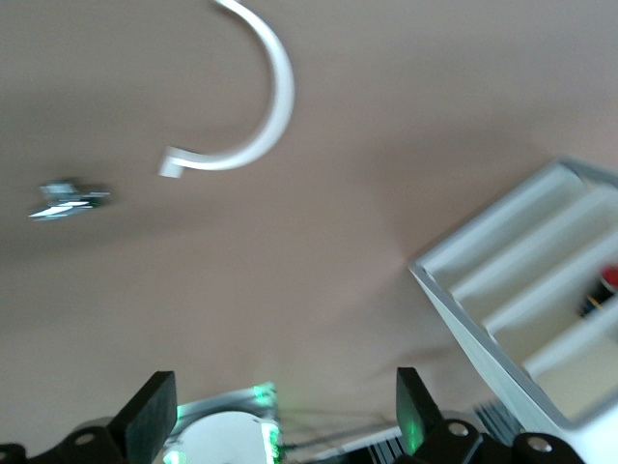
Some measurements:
The camera sees the surface at [93, 273] at a depth of 43.3 centimetres.
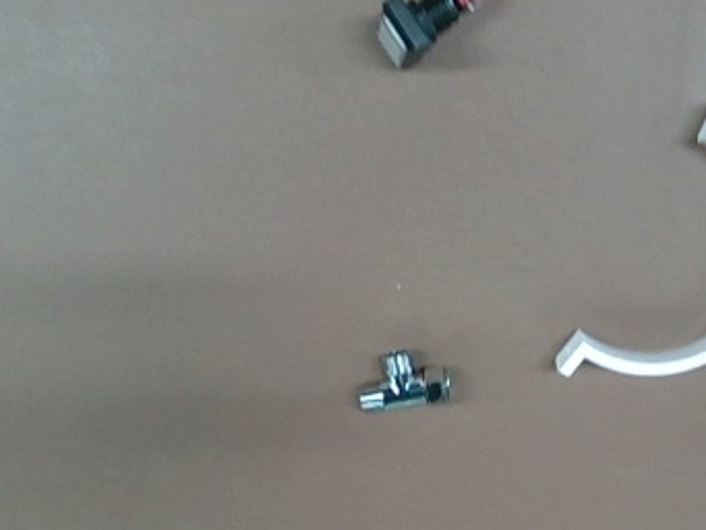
The camera sees the surface at [282, 268] at a depth of 53.2 centimetres.
